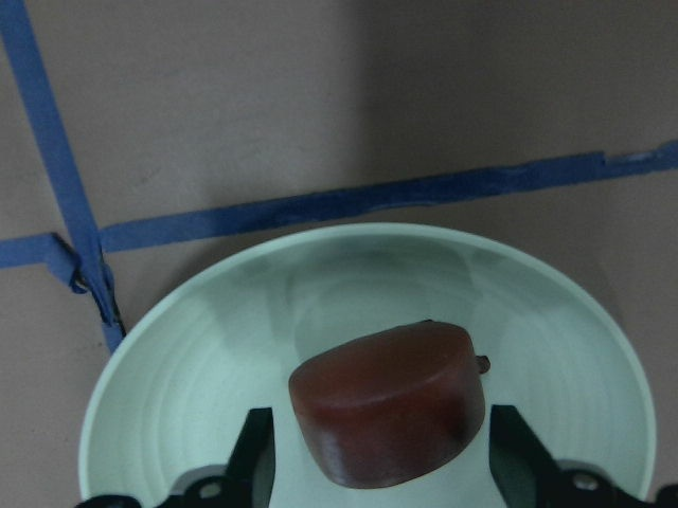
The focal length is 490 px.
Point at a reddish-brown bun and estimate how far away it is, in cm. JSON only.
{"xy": [389, 402], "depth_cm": 14.1}
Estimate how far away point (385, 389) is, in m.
0.14
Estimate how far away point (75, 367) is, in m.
0.18
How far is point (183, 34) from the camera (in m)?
0.14
